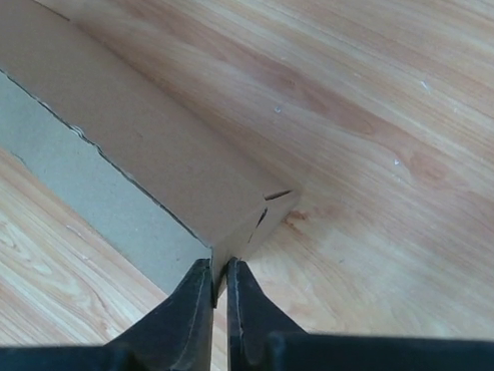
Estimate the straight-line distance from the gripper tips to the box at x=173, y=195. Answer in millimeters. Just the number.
28
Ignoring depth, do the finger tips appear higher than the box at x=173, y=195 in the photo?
no
